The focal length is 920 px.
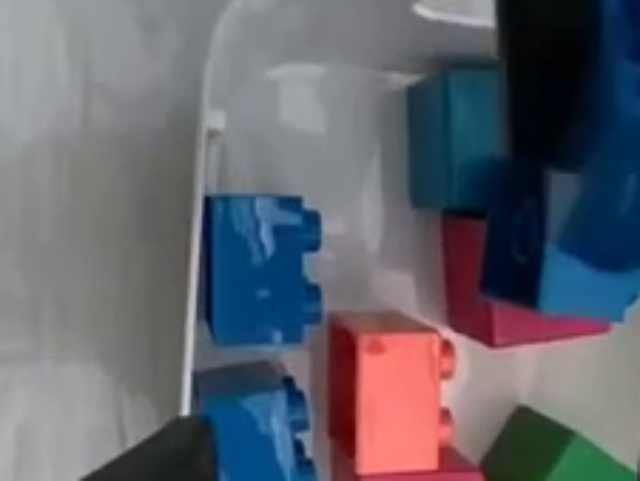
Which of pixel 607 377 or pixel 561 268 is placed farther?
pixel 607 377

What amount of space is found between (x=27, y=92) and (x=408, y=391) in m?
0.113

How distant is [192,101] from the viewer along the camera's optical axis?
228mm

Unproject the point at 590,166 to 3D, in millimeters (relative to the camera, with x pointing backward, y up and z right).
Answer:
(-91, 7, 27)

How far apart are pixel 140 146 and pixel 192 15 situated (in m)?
0.034

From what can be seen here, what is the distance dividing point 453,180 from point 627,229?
0.120 metres

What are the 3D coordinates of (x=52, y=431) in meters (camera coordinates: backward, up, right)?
(-0.226, -0.047, -0.065)

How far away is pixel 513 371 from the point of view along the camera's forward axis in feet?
0.803

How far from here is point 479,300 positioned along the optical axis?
21.6 centimetres

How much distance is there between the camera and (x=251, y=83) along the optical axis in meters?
0.228

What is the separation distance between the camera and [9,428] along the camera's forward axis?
8.82 inches

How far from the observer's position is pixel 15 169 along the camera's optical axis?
22.1 centimetres

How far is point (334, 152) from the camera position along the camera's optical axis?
0.233 meters

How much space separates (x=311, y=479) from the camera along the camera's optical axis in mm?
206

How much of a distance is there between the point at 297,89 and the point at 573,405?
4.44 inches

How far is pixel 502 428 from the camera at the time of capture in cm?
24.5

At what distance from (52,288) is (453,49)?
11.0 cm

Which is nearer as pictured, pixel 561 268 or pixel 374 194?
pixel 561 268

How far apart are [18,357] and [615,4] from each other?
0.171 metres

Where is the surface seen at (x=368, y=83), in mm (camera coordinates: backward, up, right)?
(-234, 39, 12)
